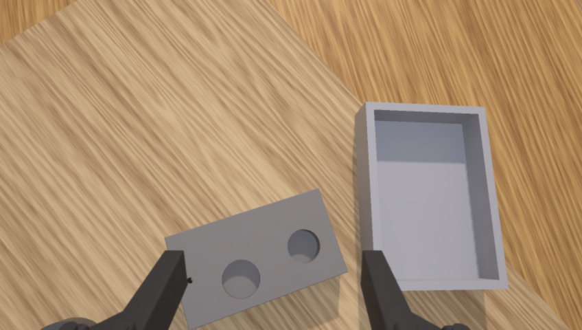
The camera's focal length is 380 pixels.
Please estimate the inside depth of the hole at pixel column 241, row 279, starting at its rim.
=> 0.3 in
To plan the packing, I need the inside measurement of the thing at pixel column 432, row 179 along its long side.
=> 5.5 in
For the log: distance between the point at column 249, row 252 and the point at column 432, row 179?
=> 7.0 in
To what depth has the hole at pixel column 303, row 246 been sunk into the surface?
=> 0.5 in
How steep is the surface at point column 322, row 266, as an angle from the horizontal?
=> 0 degrees
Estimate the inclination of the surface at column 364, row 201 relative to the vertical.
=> 0 degrees
